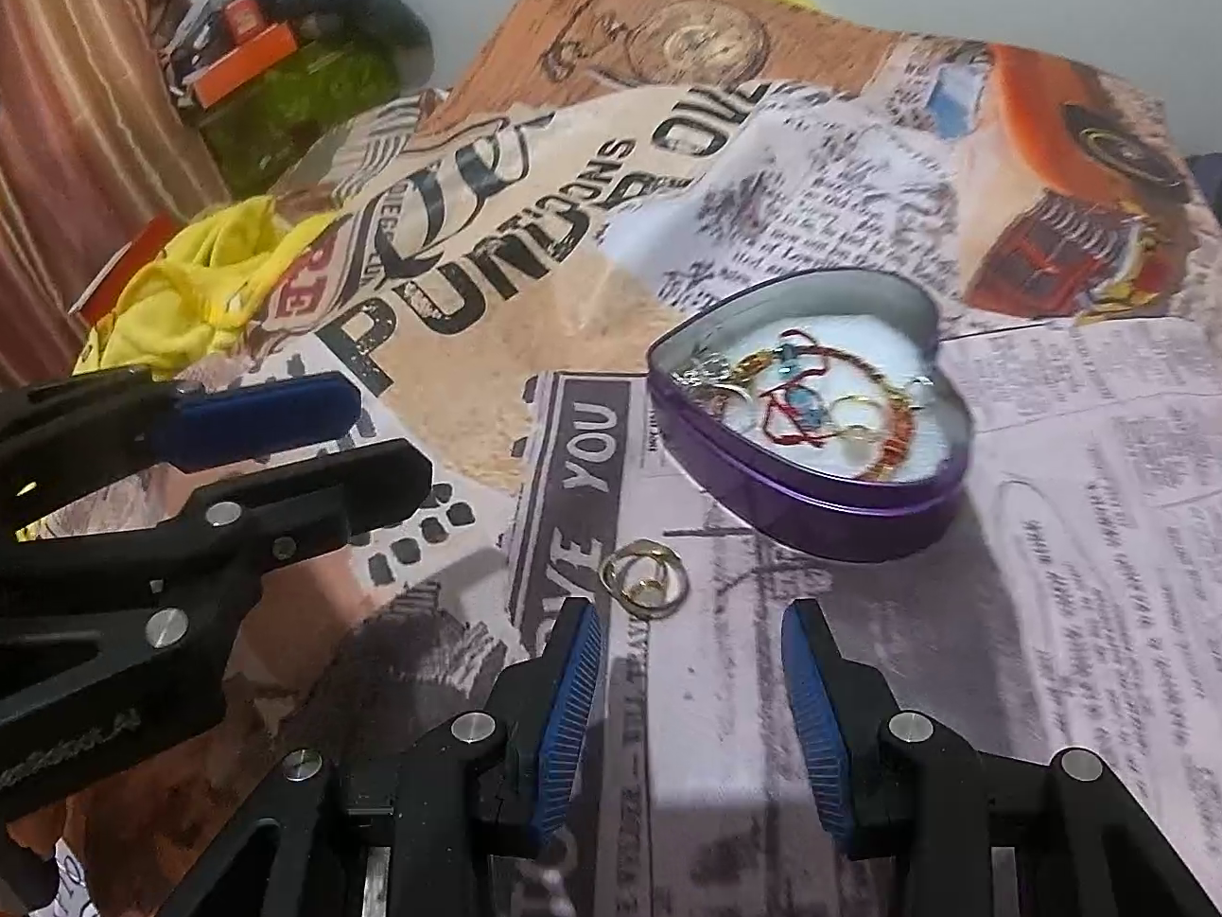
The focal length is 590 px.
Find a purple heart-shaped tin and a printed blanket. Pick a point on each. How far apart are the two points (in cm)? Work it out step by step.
Purple heart-shaped tin: pixel (778, 502), depth ≈ 15.6 cm
Printed blanket: pixel (1128, 511), depth ≈ 15.3 cm
Difference in the image plane ≈ 12.3 cm
Depth difference = 15.6 − 15.3 = 0.3 cm
Straight-line distance = √(difference in the image plane² + depth difference²) = √(12.3² + 0.3²) = 12.3 cm
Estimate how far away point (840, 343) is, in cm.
19.0
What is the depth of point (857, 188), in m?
0.25
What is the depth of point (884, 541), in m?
0.15
